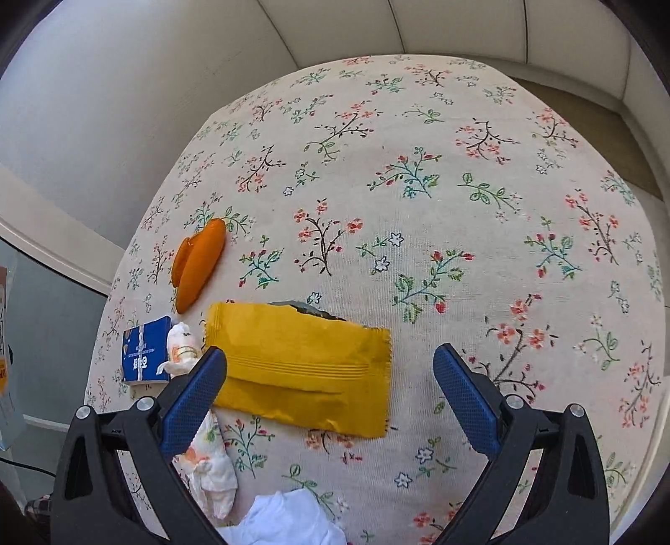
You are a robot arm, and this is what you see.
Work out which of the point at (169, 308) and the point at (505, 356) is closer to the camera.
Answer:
The point at (505, 356)
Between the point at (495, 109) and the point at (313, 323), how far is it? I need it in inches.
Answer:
Roughly 9.2 inches
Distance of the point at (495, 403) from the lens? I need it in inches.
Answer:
Roughly 2.5 inches
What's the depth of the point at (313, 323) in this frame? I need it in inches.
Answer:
Roughly 5.1 inches
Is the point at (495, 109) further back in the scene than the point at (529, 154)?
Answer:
Yep
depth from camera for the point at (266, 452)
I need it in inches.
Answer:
Roughly 5.1 inches
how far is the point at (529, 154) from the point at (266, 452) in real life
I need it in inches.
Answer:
Roughly 11.0 inches
